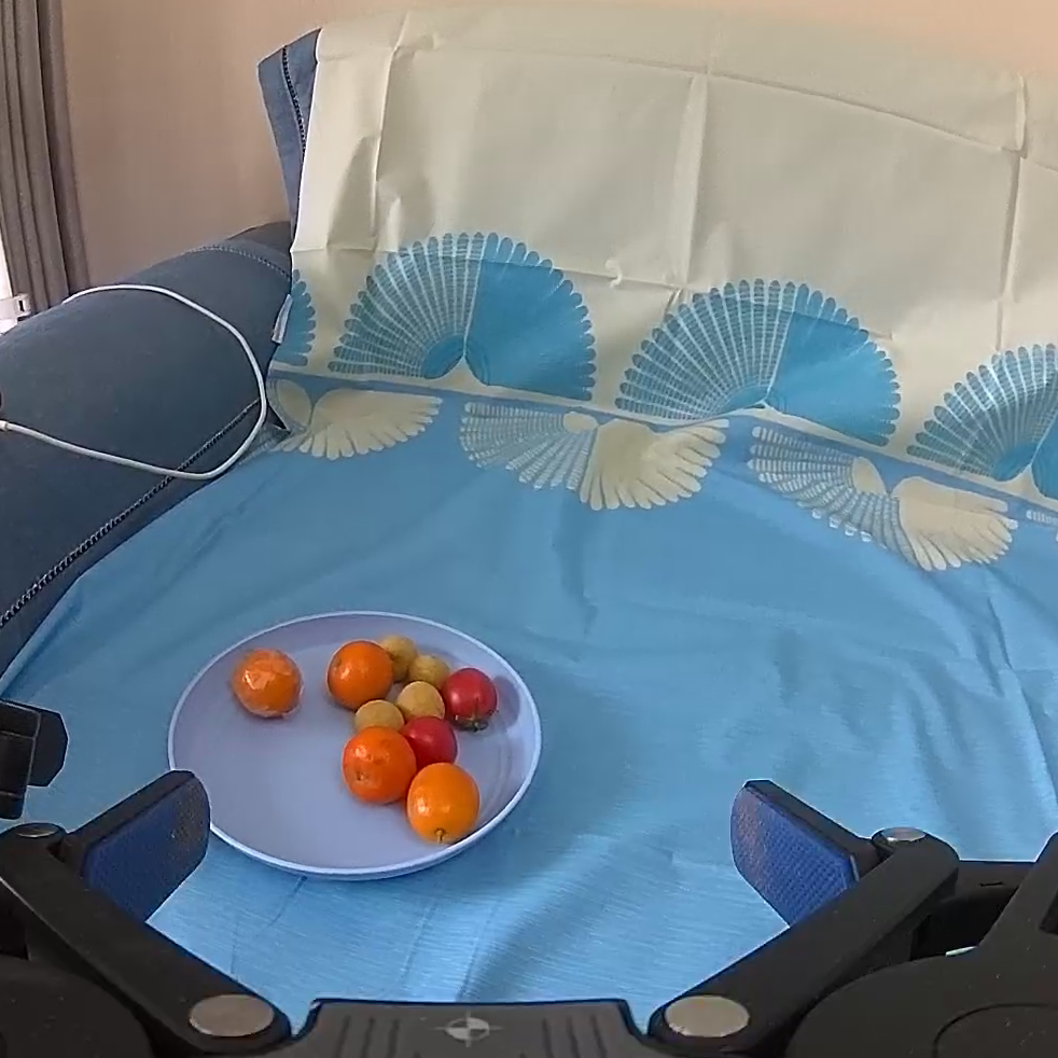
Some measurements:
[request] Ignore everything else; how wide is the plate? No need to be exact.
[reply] 194 mm
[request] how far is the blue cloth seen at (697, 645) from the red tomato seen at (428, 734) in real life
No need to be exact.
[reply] 198 mm
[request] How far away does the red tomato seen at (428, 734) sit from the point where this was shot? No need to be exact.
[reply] 406 mm
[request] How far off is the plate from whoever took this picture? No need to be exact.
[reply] 390 mm
